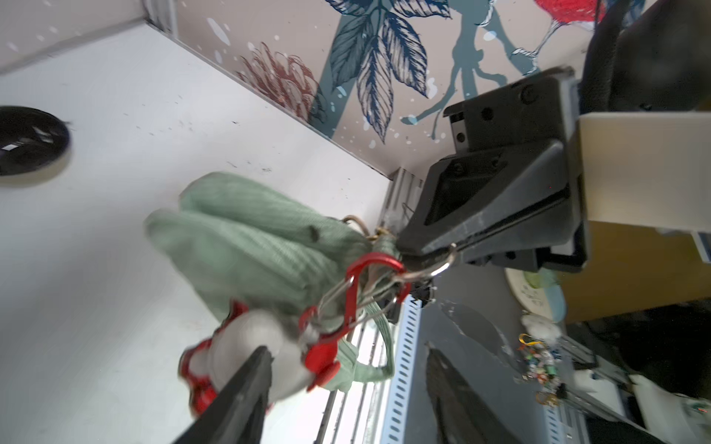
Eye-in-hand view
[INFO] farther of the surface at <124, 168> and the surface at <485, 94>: surface at <124, 168>
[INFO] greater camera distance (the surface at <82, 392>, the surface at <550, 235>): surface at <82, 392>
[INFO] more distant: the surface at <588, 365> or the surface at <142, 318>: surface at <588, 365>
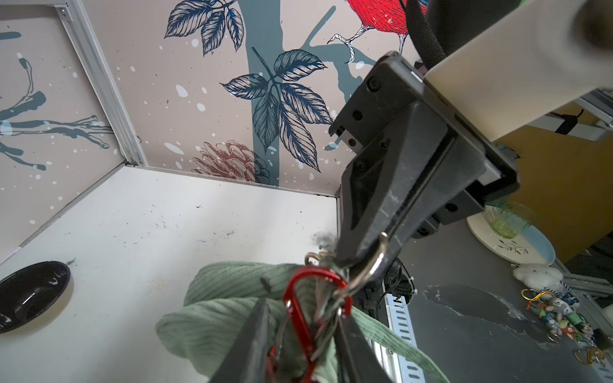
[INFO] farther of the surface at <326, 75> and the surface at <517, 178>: surface at <326, 75>
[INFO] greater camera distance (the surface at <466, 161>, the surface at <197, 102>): surface at <197, 102>
